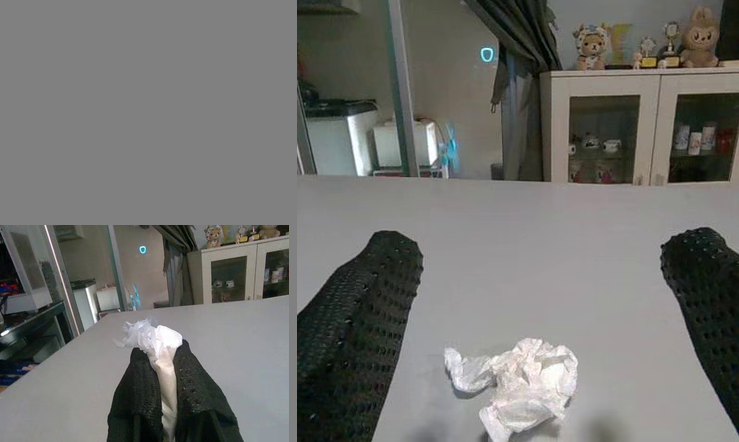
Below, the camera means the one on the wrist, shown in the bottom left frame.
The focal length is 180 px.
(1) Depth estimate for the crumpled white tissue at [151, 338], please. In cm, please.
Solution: 7.9 cm
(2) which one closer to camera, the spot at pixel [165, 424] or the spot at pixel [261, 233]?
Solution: the spot at pixel [165, 424]
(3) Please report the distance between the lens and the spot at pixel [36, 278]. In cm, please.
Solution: 102.2 cm
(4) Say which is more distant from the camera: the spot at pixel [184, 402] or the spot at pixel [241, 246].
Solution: the spot at pixel [241, 246]
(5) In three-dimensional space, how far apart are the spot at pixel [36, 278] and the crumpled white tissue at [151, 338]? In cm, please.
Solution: 116.6 cm
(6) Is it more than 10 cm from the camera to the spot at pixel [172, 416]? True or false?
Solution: false
